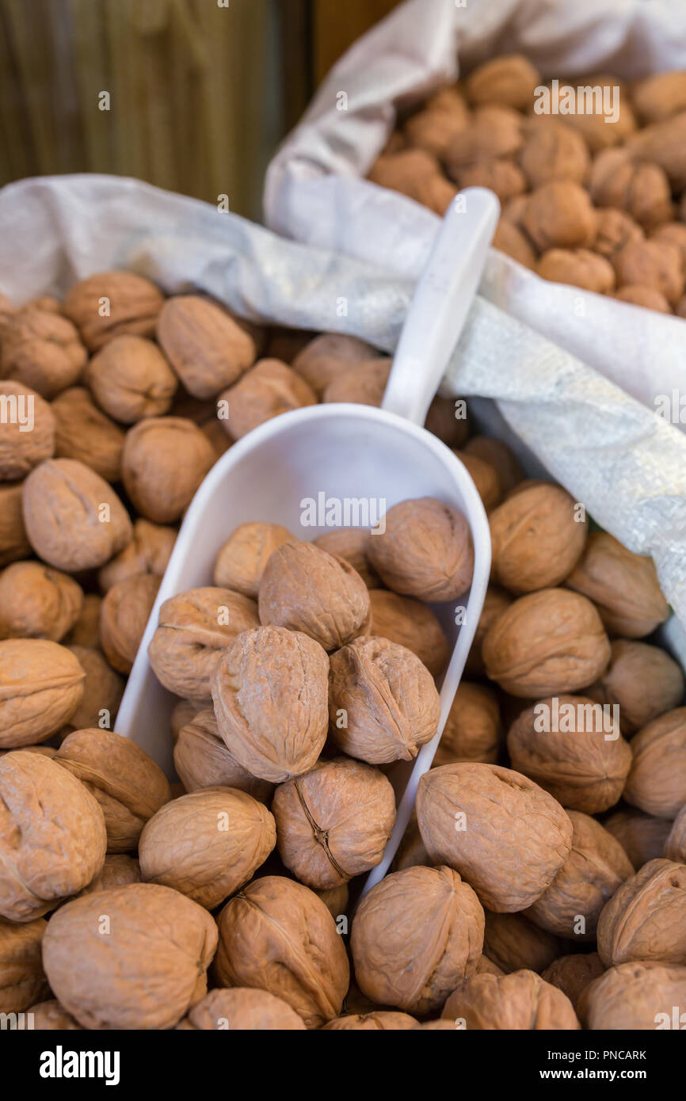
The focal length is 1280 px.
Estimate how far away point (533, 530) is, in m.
0.384
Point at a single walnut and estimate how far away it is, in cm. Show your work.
Location: (129, 956)
Opposite edges: (45, 969), (215, 942)
Apparent size = √((215 − 45)² + (969 − 942)²) = 172 px
Actual size ≈ 3.9 cm
Depth = focal length × actual size / apparent size = 1280 × 3.9 / 172 = 29.0 cm
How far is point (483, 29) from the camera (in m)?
0.510
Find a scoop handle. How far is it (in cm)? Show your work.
Location: (440, 304)
Opposite edges: (401, 414), (482, 187)
Apparent size = √((482 − 401)² + (414 − 187)²) = 241 px
Actual size ≈ 7.3 cm
Depth = focal length × actual size / apparent size = 1280 × 7.3 / 241 = 38.8 cm
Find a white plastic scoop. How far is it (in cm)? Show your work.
Location: (347, 474)
Opposite edges: (171, 771), (490, 192)
Apparent size = √((490 − 171)² + (771 − 192)²) = 661 px
Actual size ≈ 20.0 cm
Depth = focal length × actual size / apparent size = 1280 × 20.0 / 661 = 38.7 cm
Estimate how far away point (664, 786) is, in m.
0.355
